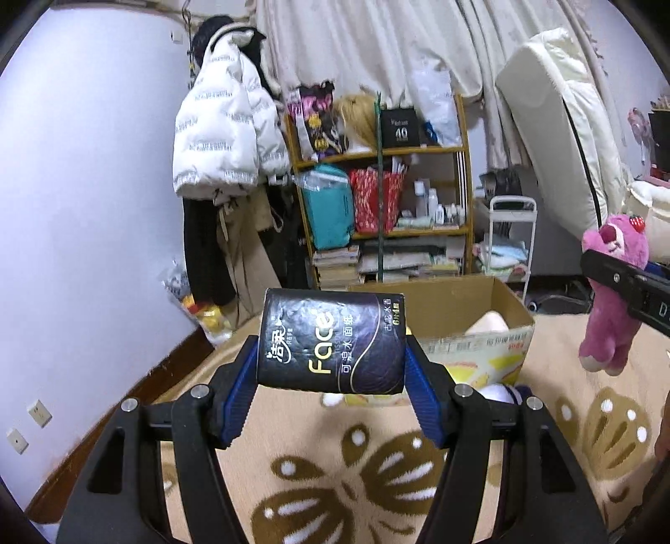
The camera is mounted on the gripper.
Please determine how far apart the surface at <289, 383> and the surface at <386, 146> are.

0.965 m

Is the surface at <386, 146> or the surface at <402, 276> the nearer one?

The surface at <386, 146>

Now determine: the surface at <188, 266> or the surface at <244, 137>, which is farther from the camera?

The surface at <188, 266>

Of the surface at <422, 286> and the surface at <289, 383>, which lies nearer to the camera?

The surface at <289, 383>

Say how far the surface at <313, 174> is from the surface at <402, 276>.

0.561 m

